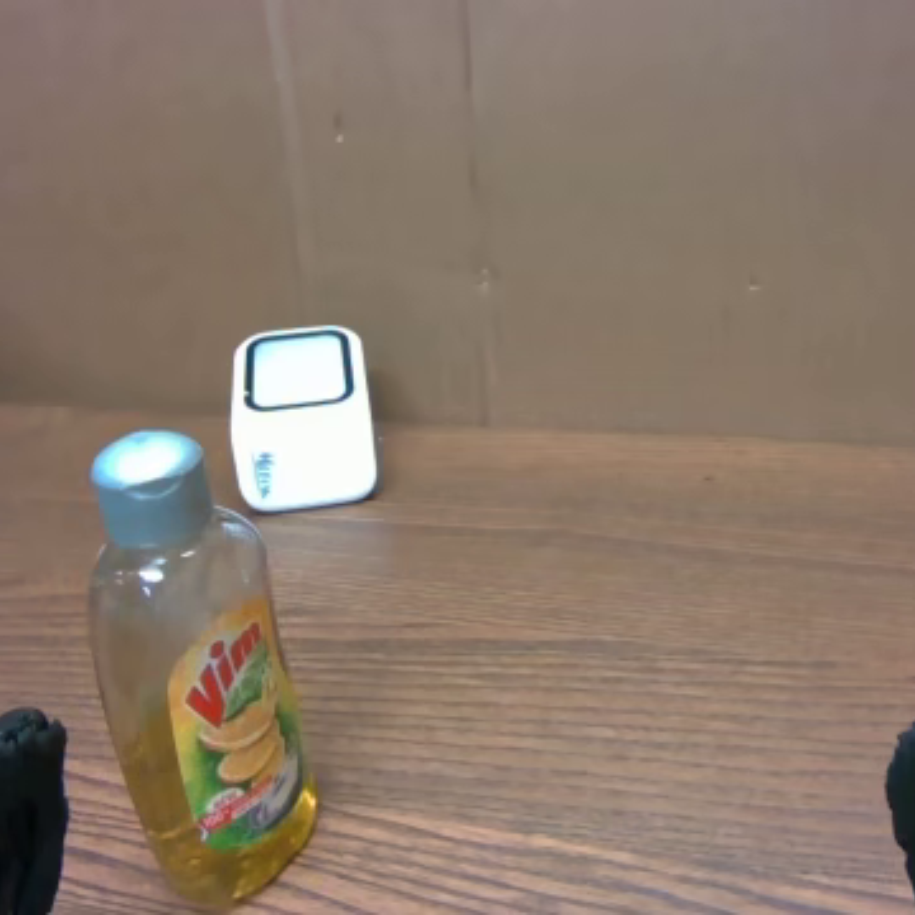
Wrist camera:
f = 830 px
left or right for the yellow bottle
Easy: left.
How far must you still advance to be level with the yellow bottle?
12.7 cm from the fingertips.
